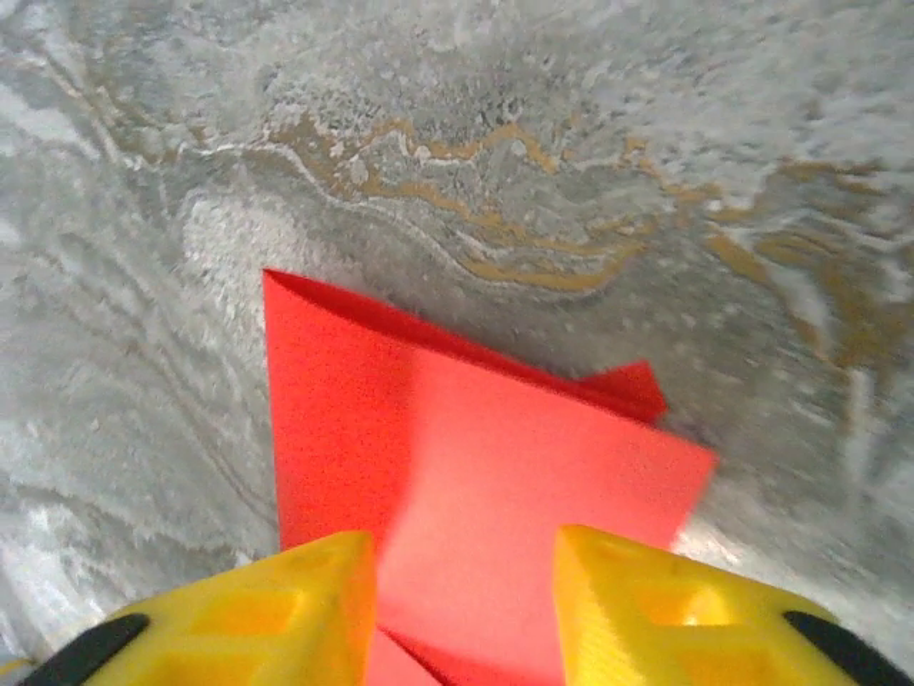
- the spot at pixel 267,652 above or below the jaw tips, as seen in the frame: below
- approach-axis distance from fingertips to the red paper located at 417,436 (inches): 1.3
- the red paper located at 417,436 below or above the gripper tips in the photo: above
